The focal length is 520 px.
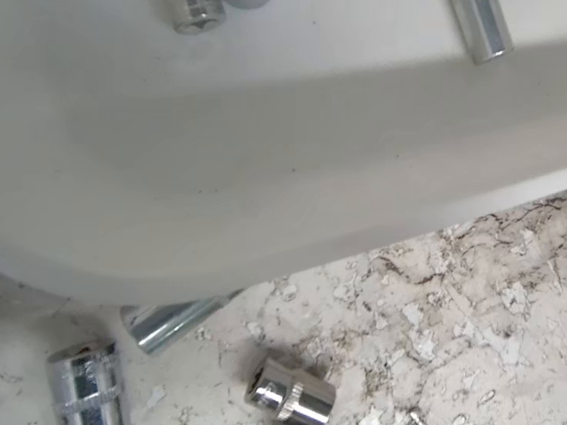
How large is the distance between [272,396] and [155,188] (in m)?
0.070

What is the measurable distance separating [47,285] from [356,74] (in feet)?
0.370

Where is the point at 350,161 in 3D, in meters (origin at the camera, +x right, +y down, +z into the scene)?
(0.024, -0.017, 0.186)

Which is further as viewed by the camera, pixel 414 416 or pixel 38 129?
pixel 414 416

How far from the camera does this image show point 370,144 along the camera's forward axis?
0.187 m

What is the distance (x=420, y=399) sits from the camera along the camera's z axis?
0.199m

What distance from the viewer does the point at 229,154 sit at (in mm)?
182

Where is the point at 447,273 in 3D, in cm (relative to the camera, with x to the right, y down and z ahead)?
(6.4, 2.3, 19.8)

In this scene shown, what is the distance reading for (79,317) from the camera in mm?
182

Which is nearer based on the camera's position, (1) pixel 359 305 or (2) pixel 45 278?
(2) pixel 45 278

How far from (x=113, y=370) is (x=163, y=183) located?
51 millimetres

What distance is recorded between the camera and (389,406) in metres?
0.197

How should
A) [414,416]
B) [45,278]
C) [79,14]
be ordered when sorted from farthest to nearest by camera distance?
[414,416] → [79,14] → [45,278]

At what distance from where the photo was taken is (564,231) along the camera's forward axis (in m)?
0.205

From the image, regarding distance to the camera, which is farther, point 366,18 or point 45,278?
point 366,18

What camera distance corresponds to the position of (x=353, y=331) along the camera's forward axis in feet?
0.636

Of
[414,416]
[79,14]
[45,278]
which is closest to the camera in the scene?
[45,278]

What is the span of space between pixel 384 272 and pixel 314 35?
3.32 inches

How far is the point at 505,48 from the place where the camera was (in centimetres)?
18.0

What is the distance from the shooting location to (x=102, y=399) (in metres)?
0.171

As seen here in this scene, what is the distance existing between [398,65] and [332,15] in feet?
0.095

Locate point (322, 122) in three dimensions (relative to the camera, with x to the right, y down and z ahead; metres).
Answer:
(0.014, -0.029, 0.185)
